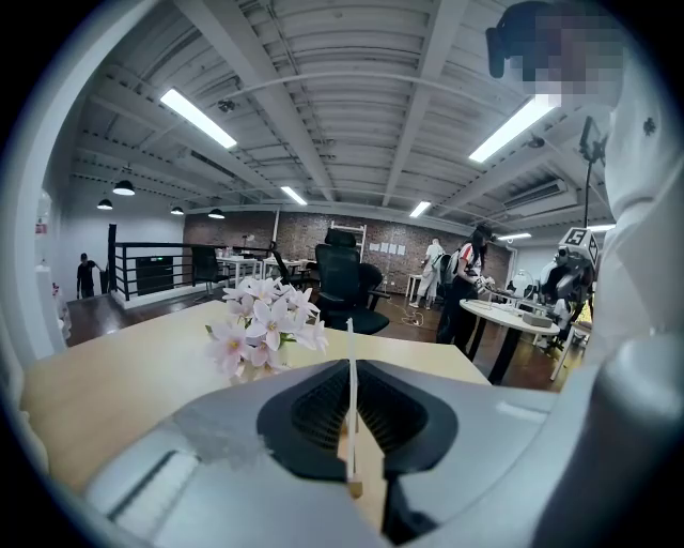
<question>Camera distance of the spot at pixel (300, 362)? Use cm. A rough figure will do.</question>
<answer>I'd estimate 33cm.</answer>
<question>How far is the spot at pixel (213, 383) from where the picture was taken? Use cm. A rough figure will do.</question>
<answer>The depth is 20cm.</answer>
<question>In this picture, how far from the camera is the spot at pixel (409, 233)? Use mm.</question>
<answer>About 4322mm.</answer>
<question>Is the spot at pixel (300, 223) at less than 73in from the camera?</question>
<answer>Nope</answer>
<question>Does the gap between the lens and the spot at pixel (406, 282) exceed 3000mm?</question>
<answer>Yep</answer>
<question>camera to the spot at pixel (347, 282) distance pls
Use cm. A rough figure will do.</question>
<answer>That's 143cm.</answer>
